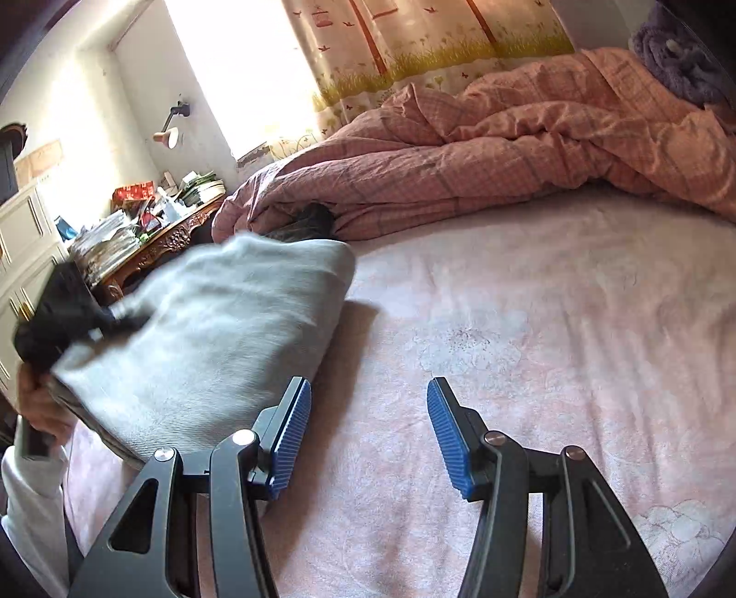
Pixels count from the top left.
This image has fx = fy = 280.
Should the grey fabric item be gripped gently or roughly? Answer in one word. Gently
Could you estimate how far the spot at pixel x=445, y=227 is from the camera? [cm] 34.9
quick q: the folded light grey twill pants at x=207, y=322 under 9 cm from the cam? no
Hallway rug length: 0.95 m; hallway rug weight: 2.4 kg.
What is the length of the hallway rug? 0.95 m
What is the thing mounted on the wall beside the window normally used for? It is a lamp, used for lighting up the area around it.
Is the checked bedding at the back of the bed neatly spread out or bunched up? It is bunched up in a rumpled heap.
